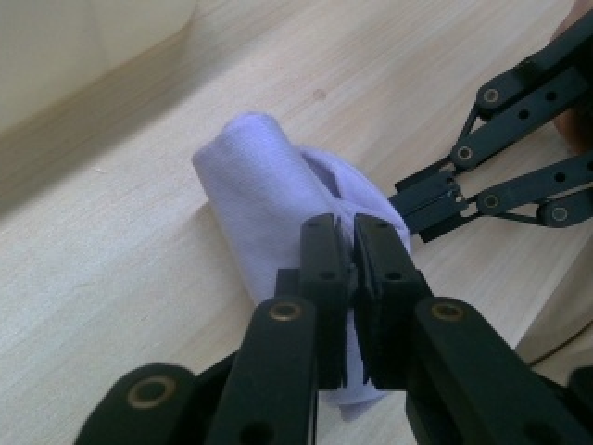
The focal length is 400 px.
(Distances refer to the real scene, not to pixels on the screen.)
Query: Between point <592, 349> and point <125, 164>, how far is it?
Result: about 0.278 metres
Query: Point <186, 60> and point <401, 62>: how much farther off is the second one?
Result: about 0.034 metres
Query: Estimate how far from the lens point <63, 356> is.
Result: about 0.138 metres
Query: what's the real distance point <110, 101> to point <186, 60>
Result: about 0.037 metres
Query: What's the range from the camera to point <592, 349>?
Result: about 0.238 metres
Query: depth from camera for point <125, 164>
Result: about 0.158 metres
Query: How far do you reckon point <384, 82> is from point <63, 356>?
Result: about 0.182 metres
